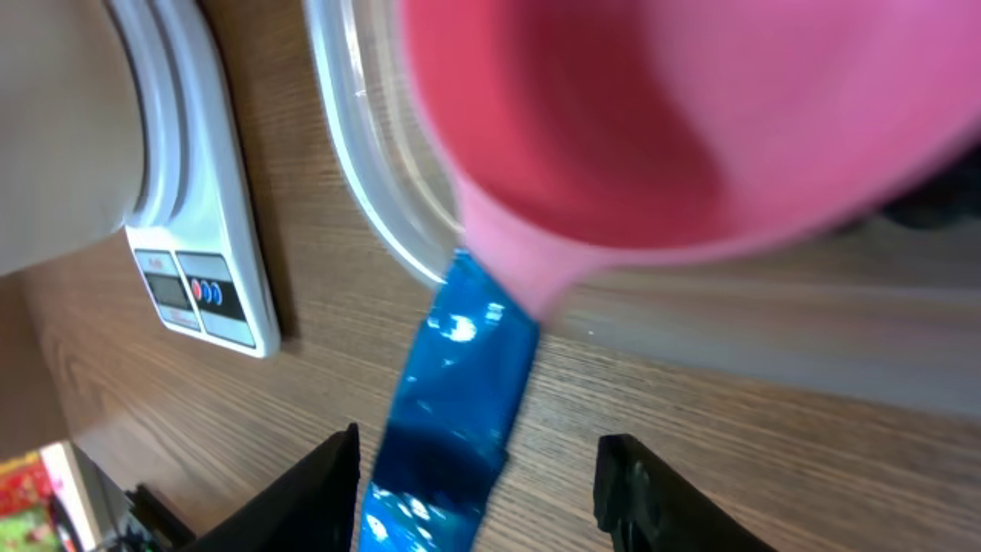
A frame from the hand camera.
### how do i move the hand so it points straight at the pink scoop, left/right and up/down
4.5 centimetres to the right; 5.3 centimetres up

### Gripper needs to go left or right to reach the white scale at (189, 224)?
left

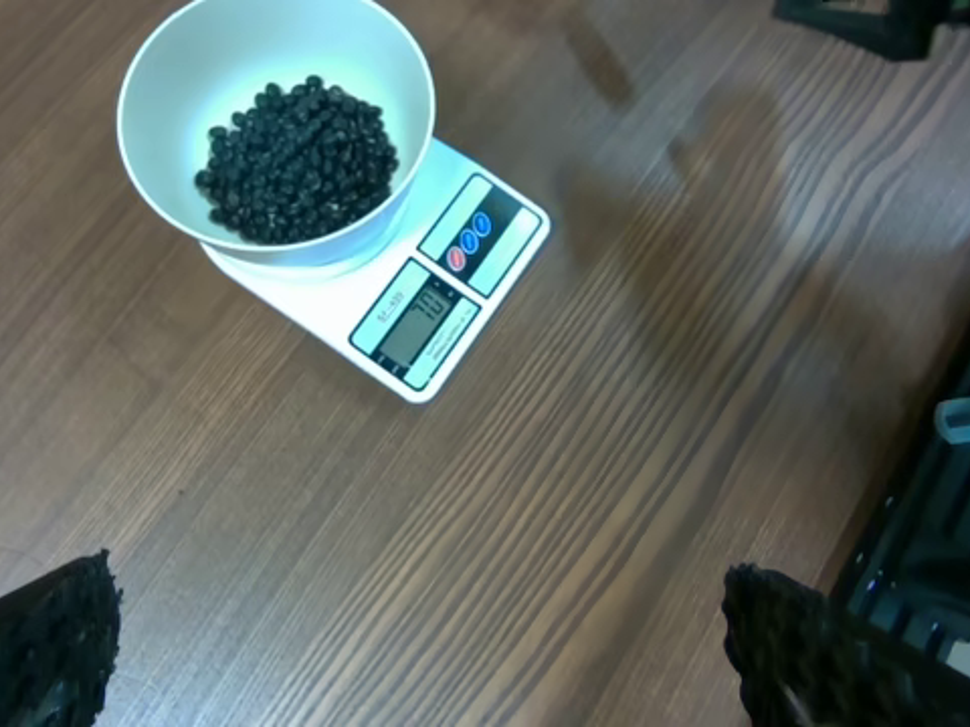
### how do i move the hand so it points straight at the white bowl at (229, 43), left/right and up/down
12.2 centimetres to the left; 7.4 centimetres up

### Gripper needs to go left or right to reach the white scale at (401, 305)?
left

